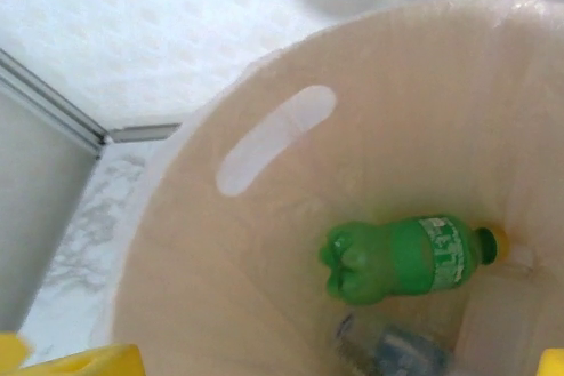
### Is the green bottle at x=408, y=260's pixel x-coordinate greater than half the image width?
Yes

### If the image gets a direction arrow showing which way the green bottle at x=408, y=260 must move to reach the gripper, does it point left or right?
Left

